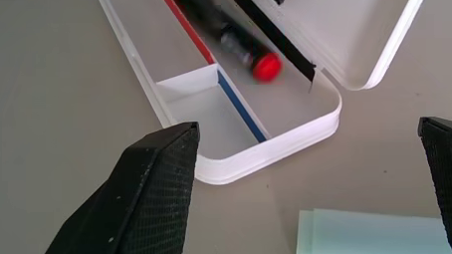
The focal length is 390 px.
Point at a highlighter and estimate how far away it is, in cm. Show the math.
Pixel: (264, 66)
Endpoints: (220, 29), (277, 76)
Apparent size = √((277 − 220)² + (76 − 29)²) = 74 px
Physical size ≈ 4.3 cm
Depth = focal length × physical size / apparent size = 390 × 4.3 / 74 = 22.7 cm
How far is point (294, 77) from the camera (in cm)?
22.8
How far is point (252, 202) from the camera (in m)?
0.18
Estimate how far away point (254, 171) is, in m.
0.19
